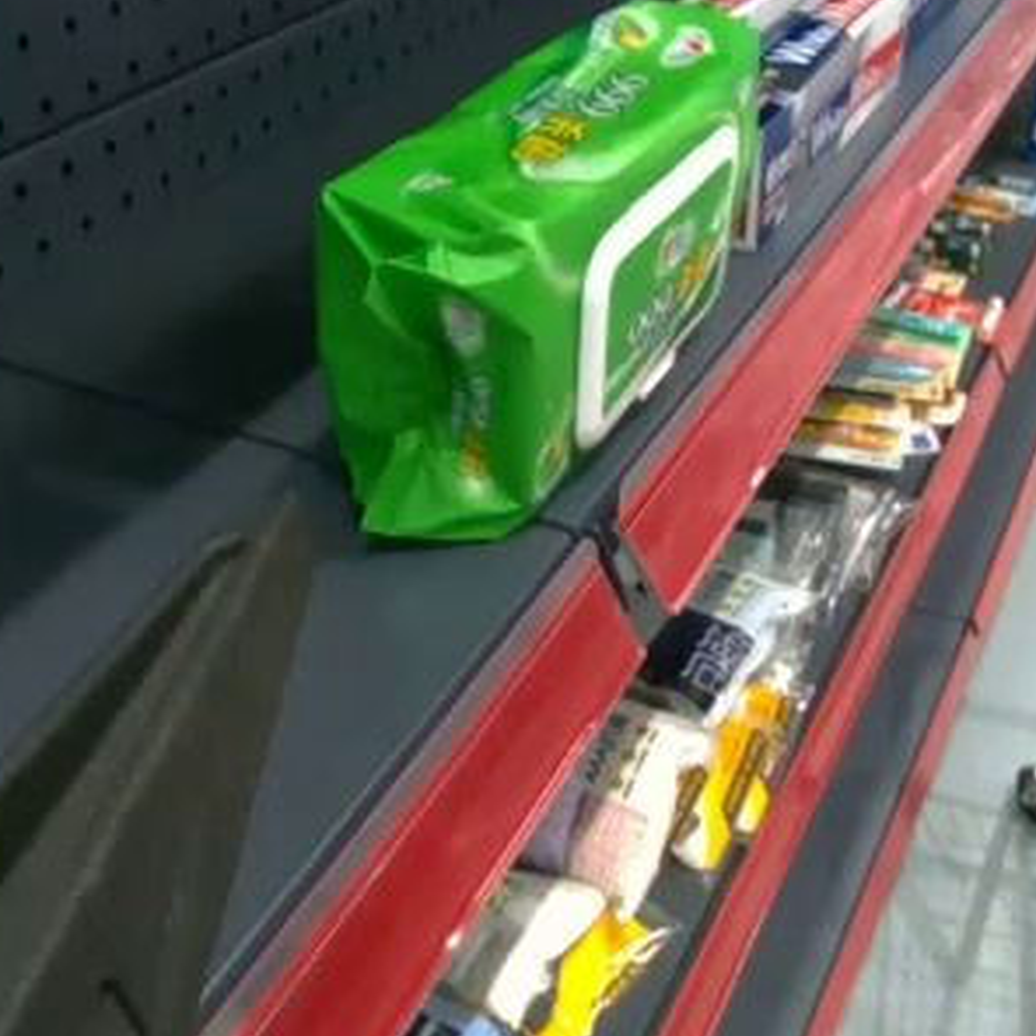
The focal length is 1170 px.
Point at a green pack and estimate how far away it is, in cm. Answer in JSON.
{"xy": [523, 236], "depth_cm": 29.6}
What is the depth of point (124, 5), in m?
0.522
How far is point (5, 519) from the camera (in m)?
0.385
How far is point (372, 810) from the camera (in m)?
0.287
